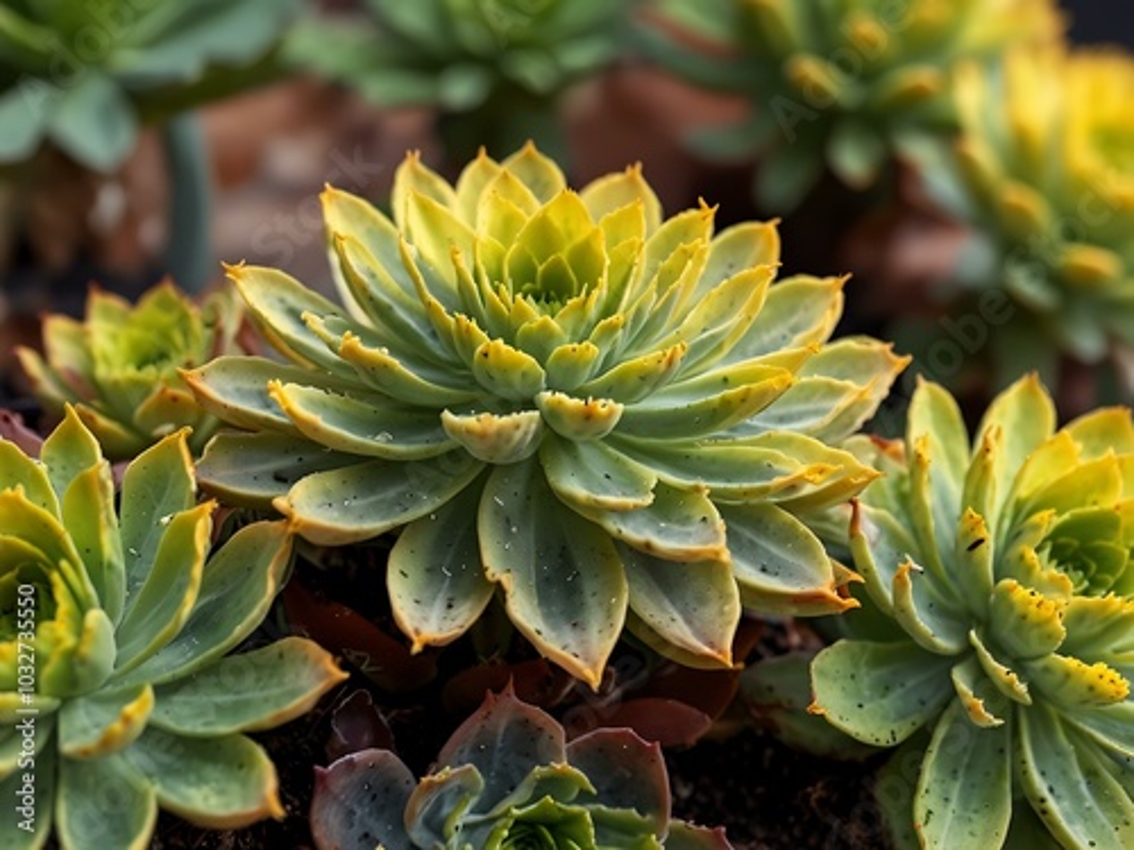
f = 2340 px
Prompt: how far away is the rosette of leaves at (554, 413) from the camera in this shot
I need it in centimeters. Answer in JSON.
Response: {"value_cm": 38.3}

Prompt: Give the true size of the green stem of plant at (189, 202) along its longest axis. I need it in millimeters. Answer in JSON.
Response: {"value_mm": 50}

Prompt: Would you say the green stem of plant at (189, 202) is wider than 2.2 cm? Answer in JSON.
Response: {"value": false}

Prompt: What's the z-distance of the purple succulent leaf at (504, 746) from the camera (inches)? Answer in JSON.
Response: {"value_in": 15.3}

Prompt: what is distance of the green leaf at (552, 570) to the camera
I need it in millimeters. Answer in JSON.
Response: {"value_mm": 389}

